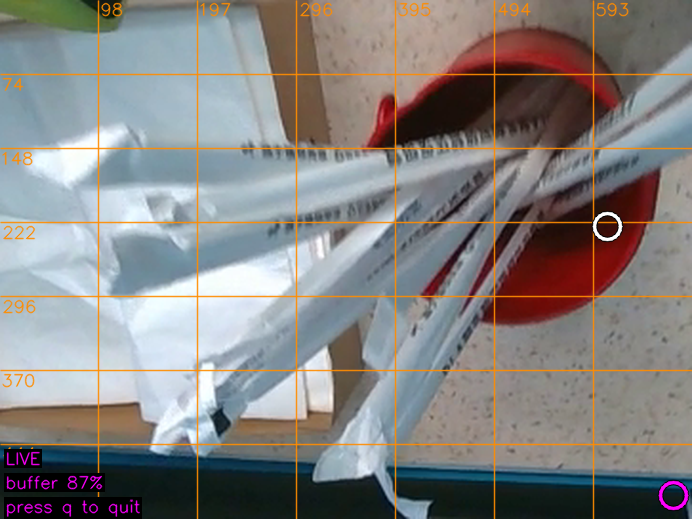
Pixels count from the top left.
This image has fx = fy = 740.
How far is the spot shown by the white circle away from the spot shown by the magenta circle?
I'd say 22.5 centimetres.
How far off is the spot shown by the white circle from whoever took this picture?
It's about 26.2 centimetres away.
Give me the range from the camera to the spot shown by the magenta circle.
Roughly 40.4 centimetres from the viewpoint.
